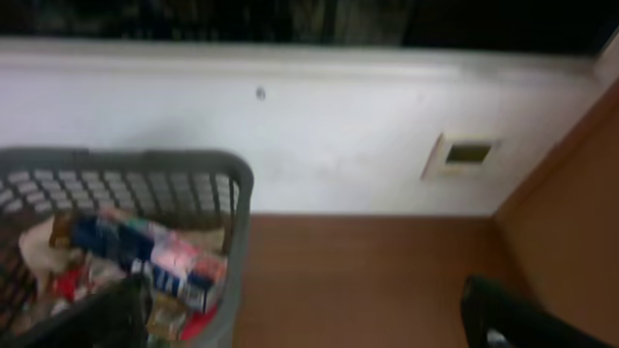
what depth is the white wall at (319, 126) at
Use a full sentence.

Looking through the camera, the white wall at (319, 126) is about 58.1 cm away.

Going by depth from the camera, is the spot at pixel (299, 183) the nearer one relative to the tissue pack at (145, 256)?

no

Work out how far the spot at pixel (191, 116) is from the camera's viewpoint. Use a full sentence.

The range from the camera to the spot at pixel (191, 116) is 55.6 cm.

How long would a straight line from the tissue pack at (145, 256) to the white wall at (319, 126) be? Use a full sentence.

In the real scene, the tissue pack at (145, 256) and the white wall at (319, 126) are separated by 35.9 cm, point to point.

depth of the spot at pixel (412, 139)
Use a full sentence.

The camera is separated from the spot at pixel (412, 139) by 61.3 cm.

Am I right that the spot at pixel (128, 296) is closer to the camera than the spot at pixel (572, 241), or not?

yes

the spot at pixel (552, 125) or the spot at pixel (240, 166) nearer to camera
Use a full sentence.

Of the two, the spot at pixel (552, 125) and the spot at pixel (240, 166), the one nearest the camera is the spot at pixel (240, 166).

